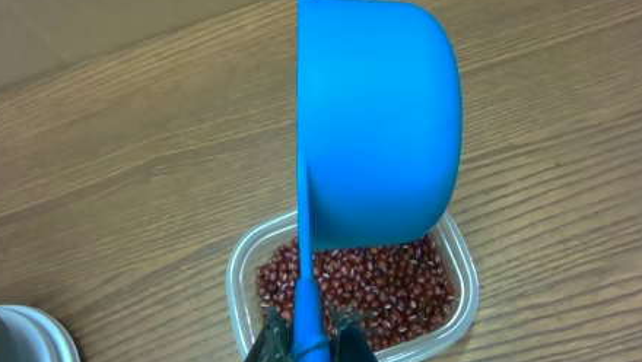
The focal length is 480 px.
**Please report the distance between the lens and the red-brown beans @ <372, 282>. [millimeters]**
334

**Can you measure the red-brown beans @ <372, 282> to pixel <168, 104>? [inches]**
11.3

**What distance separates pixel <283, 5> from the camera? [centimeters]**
51.8

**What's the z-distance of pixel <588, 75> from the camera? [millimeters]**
430

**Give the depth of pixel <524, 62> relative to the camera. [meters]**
0.446

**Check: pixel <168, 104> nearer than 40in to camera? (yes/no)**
Yes.

